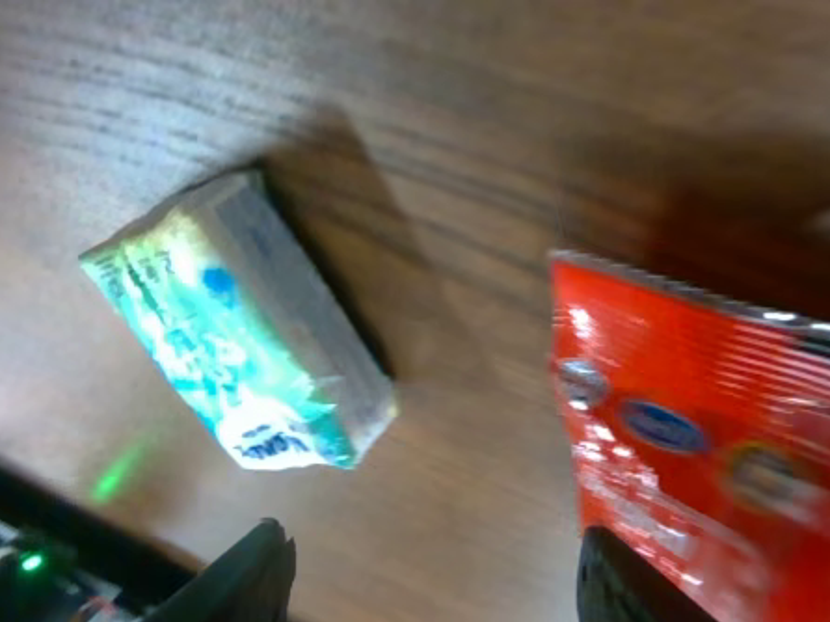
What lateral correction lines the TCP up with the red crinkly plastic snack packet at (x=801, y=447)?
right 5.9 cm

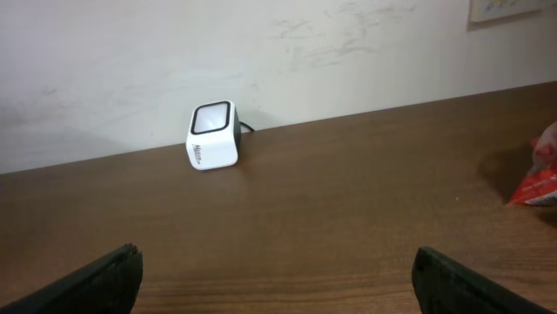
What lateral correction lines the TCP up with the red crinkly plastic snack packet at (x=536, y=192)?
right 27.2 cm

